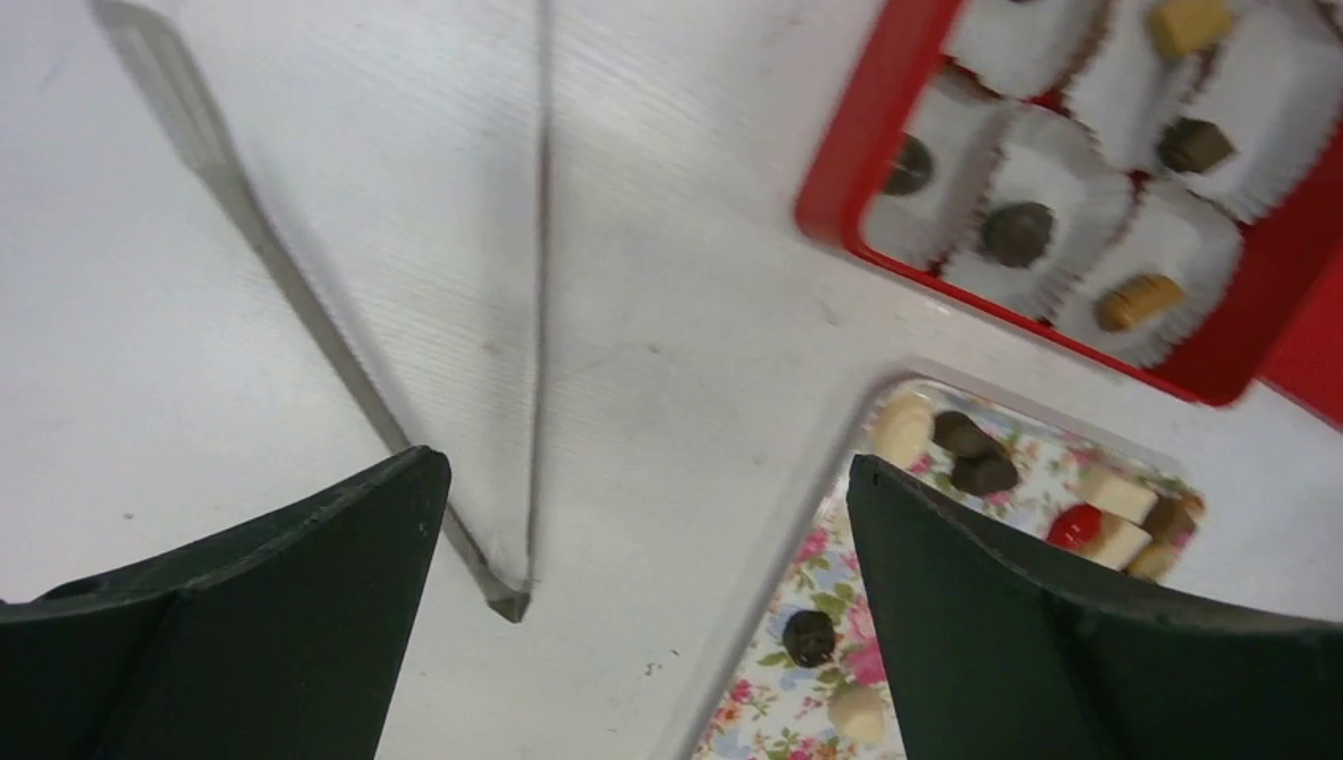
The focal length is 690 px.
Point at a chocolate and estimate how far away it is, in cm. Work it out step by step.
Pixel: (1019, 225)
Edges: (1017, 203), (1017, 266)
Apparent span = 266 - 203 = 63 px
Real span: about 2.7 cm
Depth = focal length * real span / apparent span = 690 * 2.7 / 63 = 29.6 cm
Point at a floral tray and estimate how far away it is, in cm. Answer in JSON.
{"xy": [772, 716], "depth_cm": 38.4}
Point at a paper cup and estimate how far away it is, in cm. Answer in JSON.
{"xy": [1182, 241], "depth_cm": 31.8}
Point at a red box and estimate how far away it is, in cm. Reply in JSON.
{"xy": [1294, 238], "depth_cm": 29.0}
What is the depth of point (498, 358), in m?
0.298
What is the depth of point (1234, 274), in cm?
30.9
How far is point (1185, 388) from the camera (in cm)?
28.6
